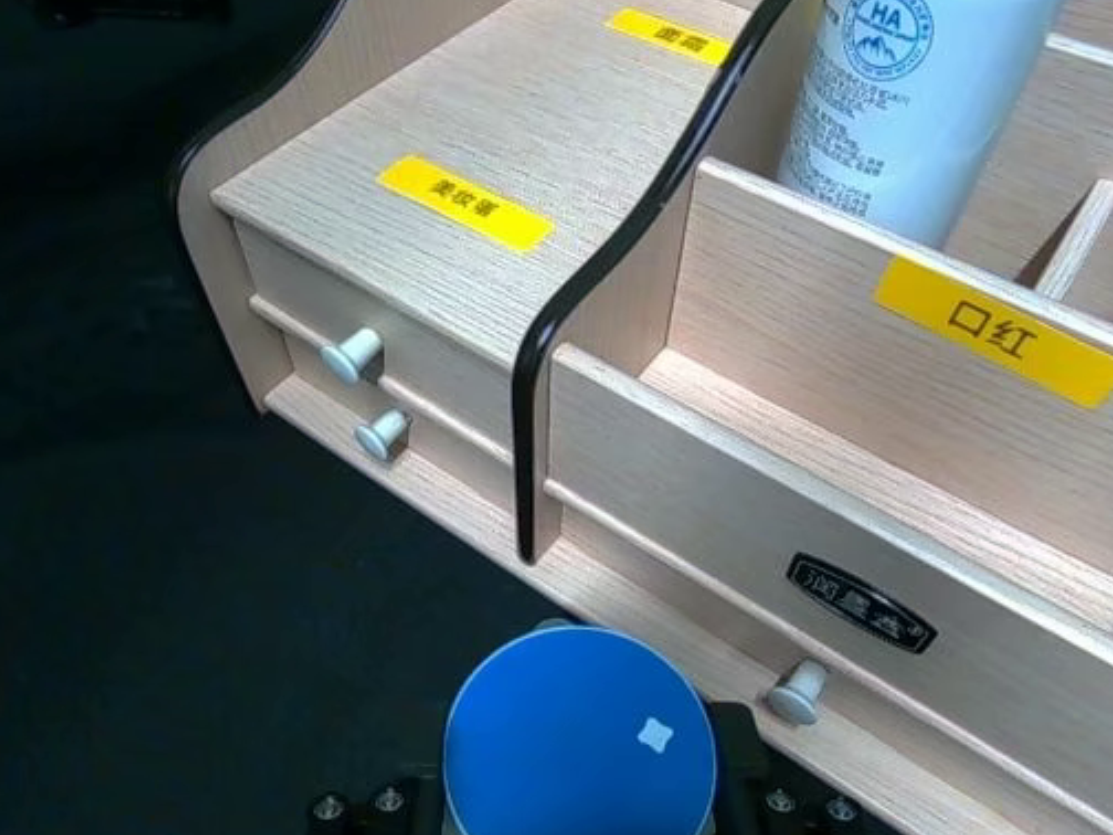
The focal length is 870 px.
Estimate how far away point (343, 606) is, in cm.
24.6
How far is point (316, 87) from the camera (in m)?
0.24
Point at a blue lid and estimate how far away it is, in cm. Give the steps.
Position in the image: (579, 743)
Edges: (444, 763), (714, 763)
Apparent size = 714 − 444 = 270 px
Real size ≈ 4.7 cm
Distance from the camera = focal length × real size ÷ apparent size = 870 × 4.7 ÷ 270 = 15.1 cm
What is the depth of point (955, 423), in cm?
19.9
